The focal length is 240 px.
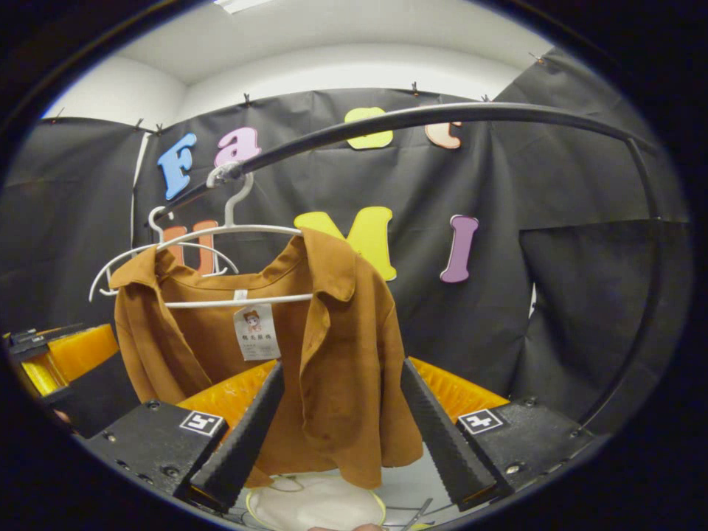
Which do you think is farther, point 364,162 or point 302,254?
point 364,162

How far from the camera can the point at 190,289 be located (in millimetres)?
247

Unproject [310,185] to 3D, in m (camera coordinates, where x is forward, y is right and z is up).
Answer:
(0.829, -0.158, 0.341)

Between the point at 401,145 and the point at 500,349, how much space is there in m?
1.076

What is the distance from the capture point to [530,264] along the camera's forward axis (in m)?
0.786

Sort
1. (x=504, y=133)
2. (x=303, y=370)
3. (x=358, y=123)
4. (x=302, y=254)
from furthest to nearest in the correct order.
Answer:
(x=504, y=133) → (x=302, y=254) → (x=303, y=370) → (x=358, y=123)

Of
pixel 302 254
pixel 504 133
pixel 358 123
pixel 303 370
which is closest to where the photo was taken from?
pixel 358 123

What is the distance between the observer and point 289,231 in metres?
0.261

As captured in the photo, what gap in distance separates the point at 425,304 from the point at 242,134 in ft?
3.649

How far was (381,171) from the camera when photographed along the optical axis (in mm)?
849

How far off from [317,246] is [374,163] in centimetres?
74.1

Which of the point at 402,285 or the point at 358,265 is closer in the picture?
the point at 358,265

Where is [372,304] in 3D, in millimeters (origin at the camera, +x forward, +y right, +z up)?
(285, 23, -53)

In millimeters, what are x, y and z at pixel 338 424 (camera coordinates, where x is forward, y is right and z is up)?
(280, -20, -270)

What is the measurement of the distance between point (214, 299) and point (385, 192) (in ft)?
2.472

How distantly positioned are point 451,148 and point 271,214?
2.687 ft

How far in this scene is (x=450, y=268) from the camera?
85.5 centimetres

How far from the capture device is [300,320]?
0.271 meters

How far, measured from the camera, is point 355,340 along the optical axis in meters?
0.275

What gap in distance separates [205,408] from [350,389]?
0.795 ft

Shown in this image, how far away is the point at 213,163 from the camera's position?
79.0 centimetres

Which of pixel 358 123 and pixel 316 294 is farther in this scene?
pixel 316 294

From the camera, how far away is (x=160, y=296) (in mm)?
198
